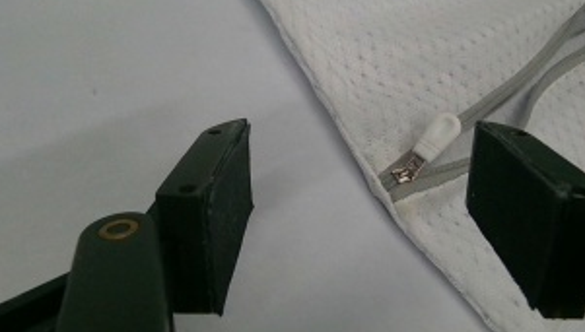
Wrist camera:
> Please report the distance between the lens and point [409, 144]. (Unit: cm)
16.0 centimetres.
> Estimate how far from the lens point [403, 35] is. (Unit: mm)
176 millimetres.
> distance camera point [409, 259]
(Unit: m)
0.149 metres.
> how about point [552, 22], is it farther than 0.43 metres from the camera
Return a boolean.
False
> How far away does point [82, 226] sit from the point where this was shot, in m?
0.124 metres.
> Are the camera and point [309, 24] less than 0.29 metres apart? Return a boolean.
True
